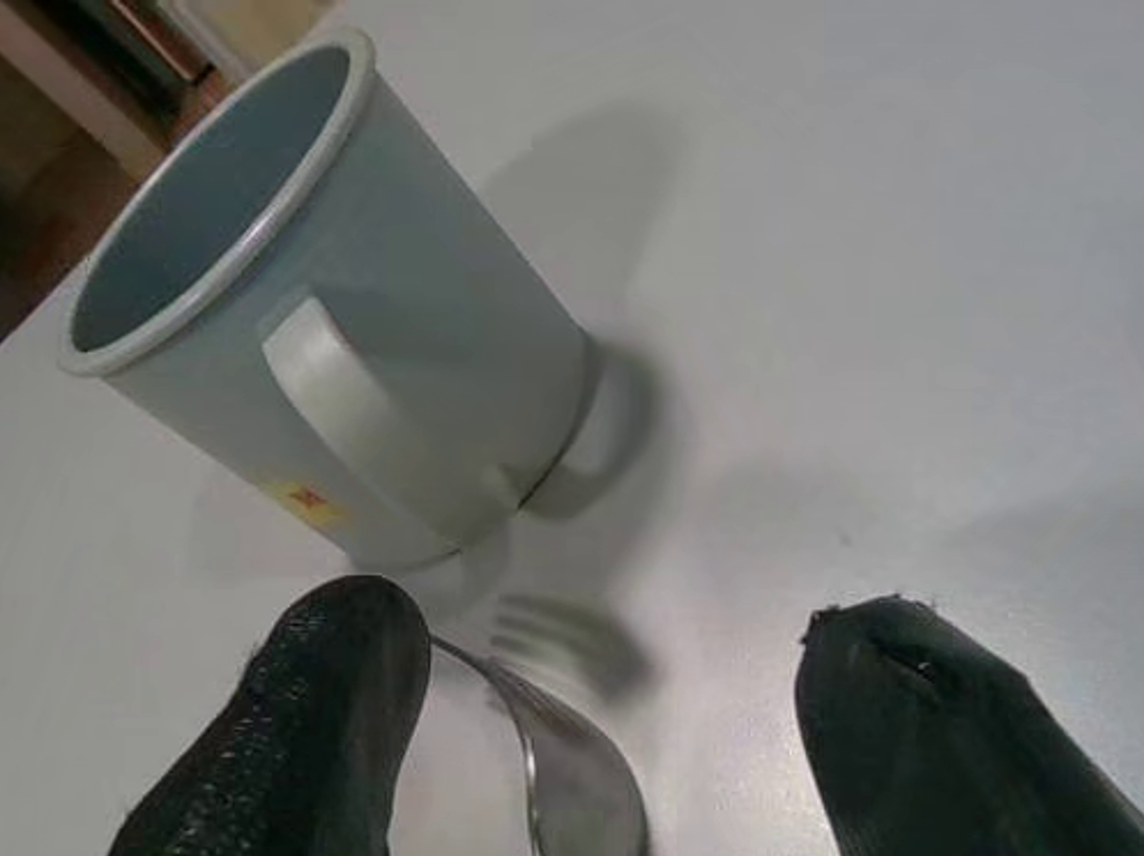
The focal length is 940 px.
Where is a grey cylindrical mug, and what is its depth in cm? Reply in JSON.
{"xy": [307, 297], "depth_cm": 16.8}
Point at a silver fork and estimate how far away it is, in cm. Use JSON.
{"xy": [588, 822], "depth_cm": 15.1}
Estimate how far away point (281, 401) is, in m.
0.178
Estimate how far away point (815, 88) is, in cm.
22.9
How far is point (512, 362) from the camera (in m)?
0.201
